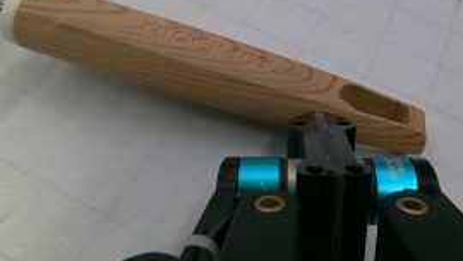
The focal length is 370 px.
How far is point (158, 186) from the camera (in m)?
0.107
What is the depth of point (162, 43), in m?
0.103
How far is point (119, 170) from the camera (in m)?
0.108
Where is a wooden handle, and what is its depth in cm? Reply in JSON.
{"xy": [163, 54], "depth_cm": 10.3}
